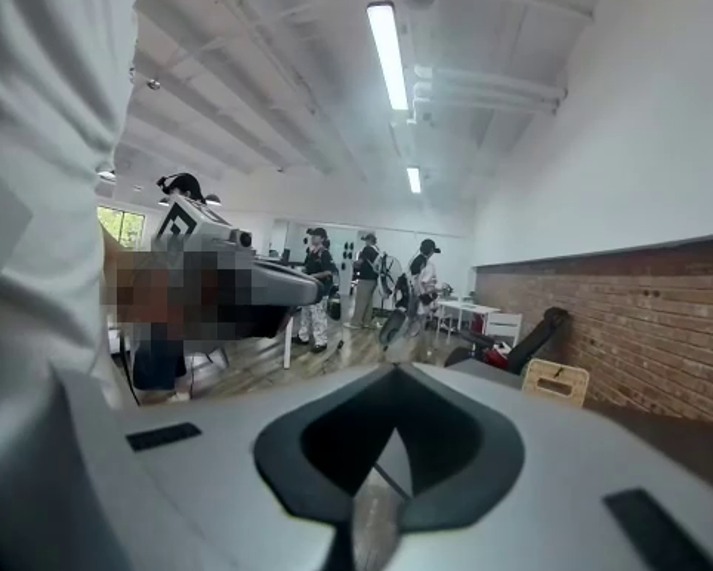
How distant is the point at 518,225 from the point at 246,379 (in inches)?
129.40

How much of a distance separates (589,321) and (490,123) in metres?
2.428

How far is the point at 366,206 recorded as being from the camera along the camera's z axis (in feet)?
17.025

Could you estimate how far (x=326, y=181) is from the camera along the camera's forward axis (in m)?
5.309

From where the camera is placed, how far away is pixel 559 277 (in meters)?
1.422

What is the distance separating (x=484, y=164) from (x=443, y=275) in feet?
8.805

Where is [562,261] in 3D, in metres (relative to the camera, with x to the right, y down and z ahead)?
(1.692, -0.157, 1.374)

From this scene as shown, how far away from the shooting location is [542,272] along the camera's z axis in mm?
1731

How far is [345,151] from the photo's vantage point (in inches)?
164.84

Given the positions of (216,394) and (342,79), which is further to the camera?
(342,79)

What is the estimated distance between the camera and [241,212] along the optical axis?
19.146 ft

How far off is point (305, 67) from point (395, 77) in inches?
55.47

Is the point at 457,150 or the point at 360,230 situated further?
the point at 360,230

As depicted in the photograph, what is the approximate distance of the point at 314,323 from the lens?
9.654 ft

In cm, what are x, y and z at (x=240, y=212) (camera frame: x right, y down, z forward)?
(-329.1, -194.7, 584.7)

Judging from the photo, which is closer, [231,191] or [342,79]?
[342,79]

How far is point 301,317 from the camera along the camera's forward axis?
293.5cm

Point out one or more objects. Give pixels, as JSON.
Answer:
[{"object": "lid", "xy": [556, 383]}]
